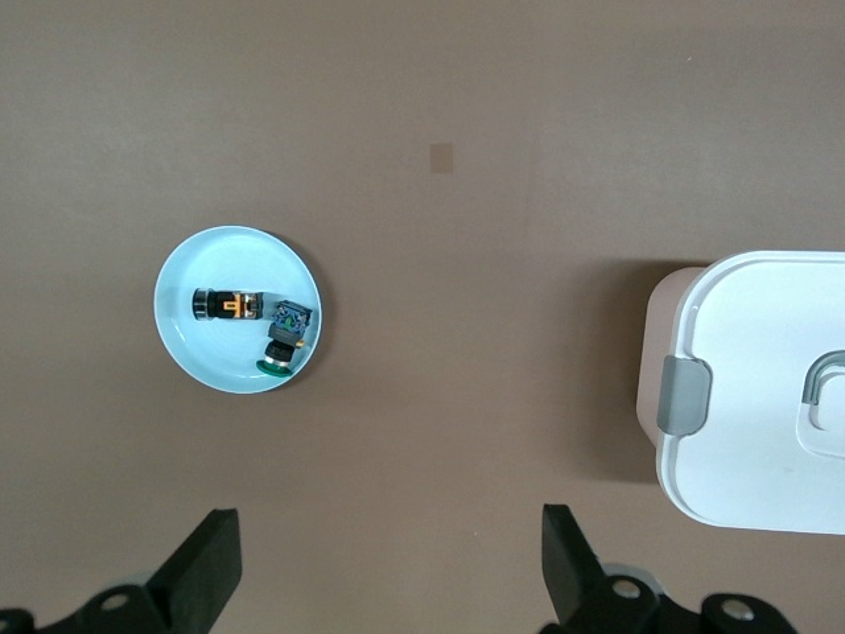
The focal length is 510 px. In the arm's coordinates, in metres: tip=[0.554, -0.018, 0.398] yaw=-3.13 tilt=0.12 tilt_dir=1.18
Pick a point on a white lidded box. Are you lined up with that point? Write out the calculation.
White lidded box: at (766, 383)
Where the gripper would land: (434, 306)
Offset right in the picture ≈ 0.272 m
Offset up in the picture ≈ -0.040 m
Picture right, in the arm's axes = (cos(yaw), sin(yaw)) = (cos(-3.13), sin(-3.13)) = (-1.000, -0.012)
Picture up, in the arm's axes = (-sin(yaw), cos(yaw)) = (0.012, -1.000)
Move = offset right · picture right + offset up · picture up = 0.272 · (-1.000, -0.012) + (-0.040) · (0.012, -1.000) = (-0.272, 0.037) m
Goal = tip + move = (0.554, -0.018) + (-0.272, 0.037) = (0.282, 0.019) m
Length of the move = √((-0.272)² + 0.037²) = 0.275 m
Lined up (within 0.02 m)? 0.275 ≥ 0.02, so no
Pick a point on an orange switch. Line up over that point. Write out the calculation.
Orange switch: at (231, 304)
Where the gripper would land: (434, 306)
Offset right in the picture ≈ -0.209 m
Offset up in the picture ≈ 0.011 m
Picture right, in the arm's axes = (cos(yaw), sin(yaw)) = (cos(-3.13), sin(-3.13)) = (-1.000, -0.012)
Picture up, in the arm's axes = (-sin(yaw), cos(yaw)) = (0.012, -1.000)
Move = offset right · picture right + offset up · picture up = -0.209 · (-1.000, -0.012) + 0.011 · (0.012, -1.000) = (0.209, -0.008) m
Goal = tip + move = (0.554, -0.018) + (0.209, -0.008) = (0.763, -0.026) m
Length of the move = √(0.209² + (-0.008)²) = 0.209 m
Already lined up (within 0.02 m)? 0.209 ≥ 0.02, so no
